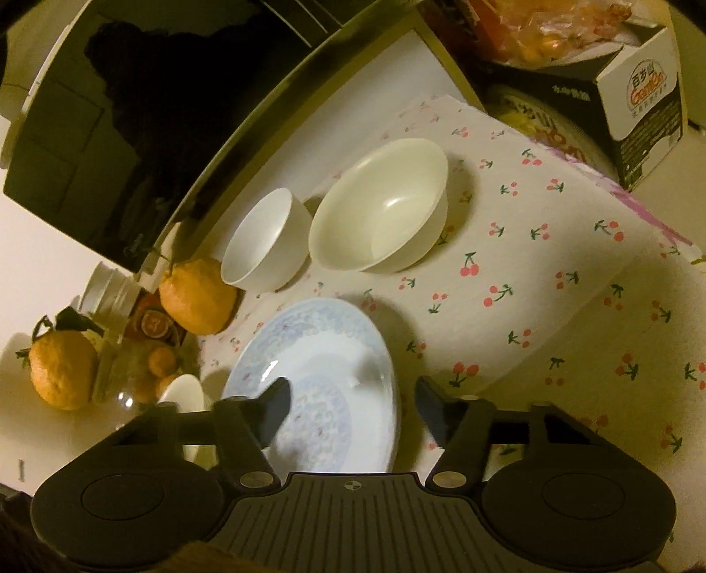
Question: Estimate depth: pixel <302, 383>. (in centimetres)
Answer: 23 cm

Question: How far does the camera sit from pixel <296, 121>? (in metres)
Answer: 0.33 m

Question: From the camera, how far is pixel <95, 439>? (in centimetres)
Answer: 31 cm

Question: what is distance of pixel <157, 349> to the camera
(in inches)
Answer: 14 in

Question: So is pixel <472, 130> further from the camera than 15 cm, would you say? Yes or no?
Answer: yes

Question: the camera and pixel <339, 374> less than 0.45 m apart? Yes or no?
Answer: yes

